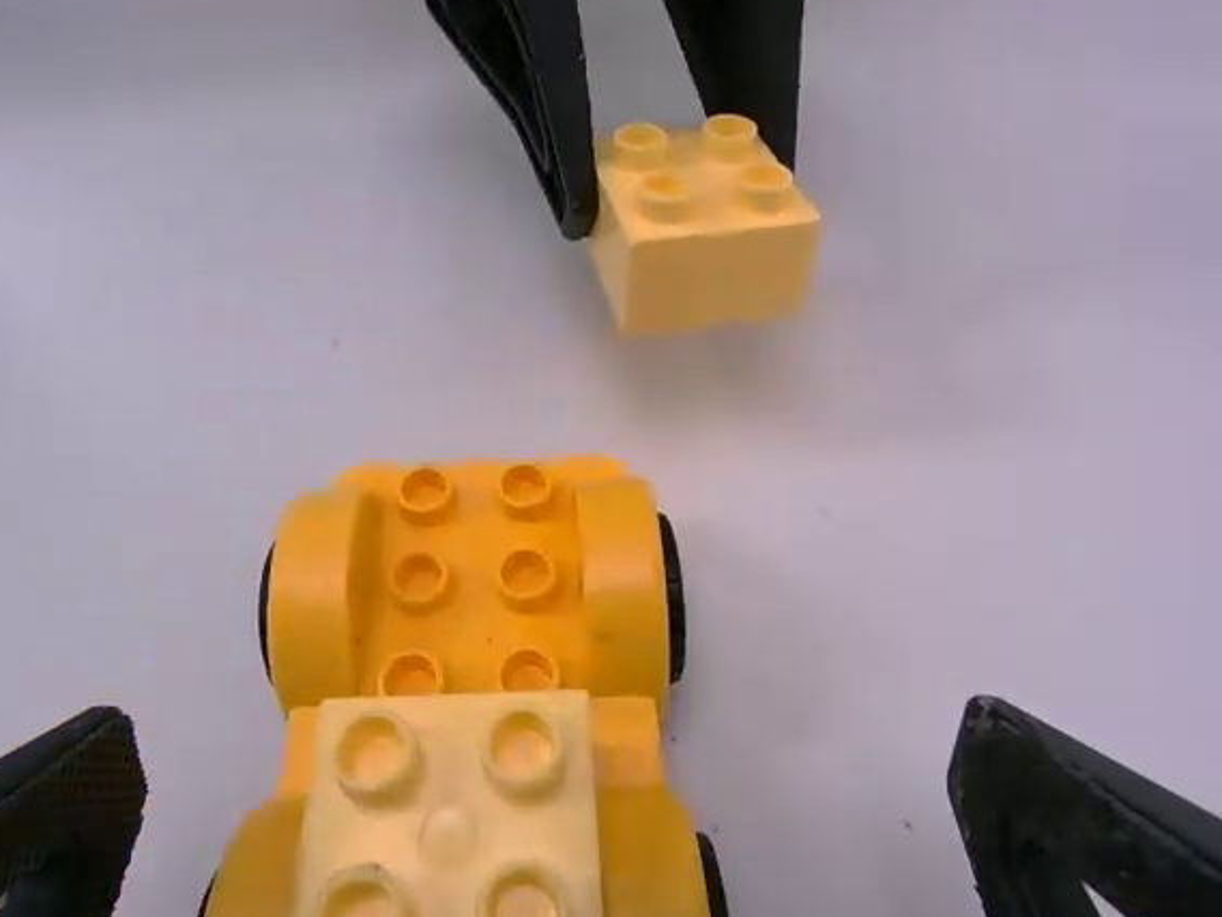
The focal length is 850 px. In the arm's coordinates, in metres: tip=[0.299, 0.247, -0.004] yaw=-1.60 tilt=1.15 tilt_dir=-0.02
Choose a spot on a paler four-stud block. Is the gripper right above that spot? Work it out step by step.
Paler four-stud block: pixel (447, 832)
Where the gripper would land: (543, 750)
Error right in the picture ≈ -0.010 m
Error up in the picture ≈ -0.010 m
Picture right, in the arm's axes = (cos(yaw), sin(yaw)) = (cos(-1.60), sin(-1.60)) = (-0.029, -1.000)
Picture up, in the arm's axes = (-sin(yaw), cos(yaw)) = (1.000, -0.029)
Move = error right * picture right + error up * picture up = -0.010 * (-0.029, -1.000) + (-0.010) * (1.000, -0.029) = (-0.010, 0.010) m
Goal = tip + move = (0.299, 0.247) + (-0.010, 0.010) = (0.289, 0.257) m
Length of the move = sqrt((-0.010)^2 + 0.010^2) = 0.014 m
Lined up (within 0.02 m)? 0.014 < 0.02, so yes
